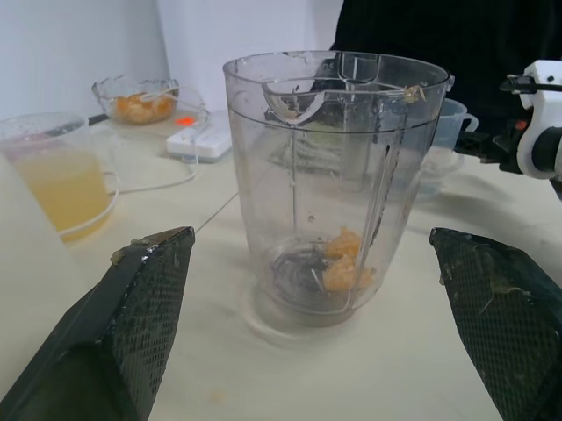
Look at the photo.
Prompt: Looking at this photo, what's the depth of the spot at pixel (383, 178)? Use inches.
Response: 6.9

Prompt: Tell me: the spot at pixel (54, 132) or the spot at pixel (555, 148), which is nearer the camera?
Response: spot at pixel (555, 148)

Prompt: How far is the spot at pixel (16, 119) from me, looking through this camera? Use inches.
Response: 13.4

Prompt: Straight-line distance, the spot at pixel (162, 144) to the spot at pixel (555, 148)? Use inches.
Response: 20.2

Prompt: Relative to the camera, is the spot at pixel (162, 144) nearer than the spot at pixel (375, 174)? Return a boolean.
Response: false

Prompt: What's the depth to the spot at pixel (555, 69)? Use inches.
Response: 12.5

